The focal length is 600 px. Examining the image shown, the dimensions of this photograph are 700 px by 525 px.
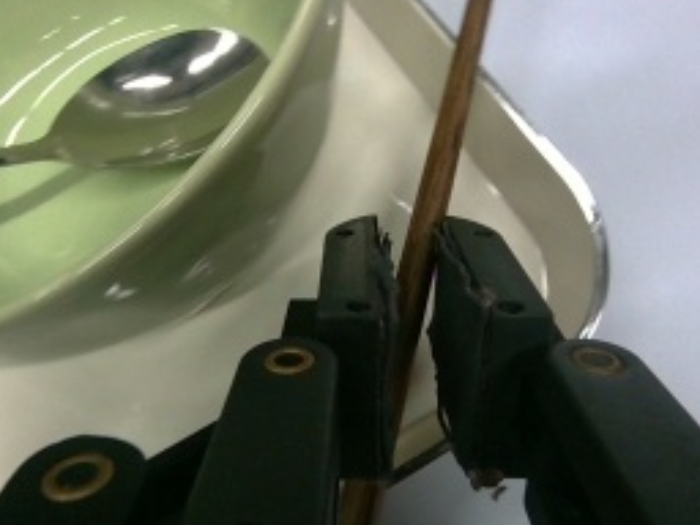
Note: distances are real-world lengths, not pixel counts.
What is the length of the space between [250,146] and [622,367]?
0.168 feet

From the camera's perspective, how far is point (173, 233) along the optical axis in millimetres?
74

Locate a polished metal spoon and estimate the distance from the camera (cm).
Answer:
(143, 77), 12.9 cm

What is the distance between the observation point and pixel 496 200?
129mm

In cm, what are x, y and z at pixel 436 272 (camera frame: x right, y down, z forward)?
(1.4, 0.1, 9.5)

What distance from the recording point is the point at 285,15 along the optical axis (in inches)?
5.04

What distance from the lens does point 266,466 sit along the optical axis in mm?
54

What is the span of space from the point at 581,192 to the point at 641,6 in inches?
2.48

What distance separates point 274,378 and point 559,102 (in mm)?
101

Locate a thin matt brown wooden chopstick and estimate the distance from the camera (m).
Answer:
[441,154], 0.125 m

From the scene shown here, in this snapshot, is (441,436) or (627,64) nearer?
(441,436)

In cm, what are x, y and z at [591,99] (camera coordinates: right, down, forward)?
(5.5, -3.7, 13.3)

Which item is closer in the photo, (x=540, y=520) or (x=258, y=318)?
(x=540, y=520)

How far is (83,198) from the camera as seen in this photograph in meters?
0.145

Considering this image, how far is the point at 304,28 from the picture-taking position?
0.237ft

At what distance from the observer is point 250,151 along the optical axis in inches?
2.96

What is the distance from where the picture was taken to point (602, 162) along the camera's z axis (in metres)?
0.128

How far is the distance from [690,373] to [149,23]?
14.5 cm

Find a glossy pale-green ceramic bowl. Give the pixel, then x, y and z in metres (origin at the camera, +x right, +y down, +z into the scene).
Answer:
(45, 258), at (-0.072, -0.001, 0.139)

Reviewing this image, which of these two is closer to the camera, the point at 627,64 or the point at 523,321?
the point at 523,321
